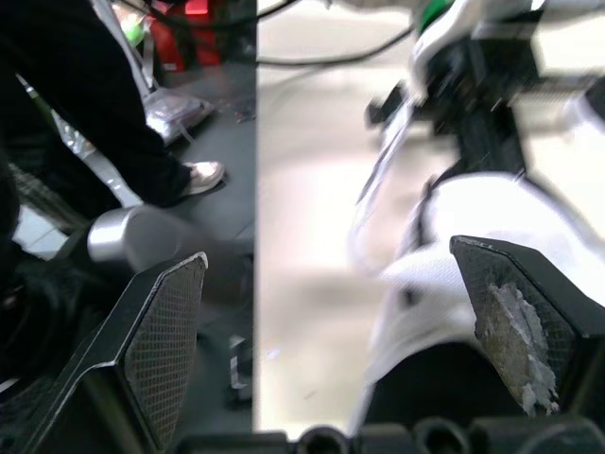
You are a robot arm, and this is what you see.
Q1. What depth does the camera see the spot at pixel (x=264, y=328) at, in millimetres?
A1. roughly 197 mm

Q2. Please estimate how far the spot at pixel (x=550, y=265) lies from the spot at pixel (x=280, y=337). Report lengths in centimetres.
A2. roughly 14.4 cm

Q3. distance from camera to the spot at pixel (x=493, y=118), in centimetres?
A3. roughly 18.0 cm

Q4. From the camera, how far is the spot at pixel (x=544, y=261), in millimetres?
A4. roughly 75 mm

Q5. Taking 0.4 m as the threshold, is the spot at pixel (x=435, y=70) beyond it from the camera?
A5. no

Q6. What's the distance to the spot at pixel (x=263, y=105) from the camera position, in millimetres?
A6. roughly 296 mm

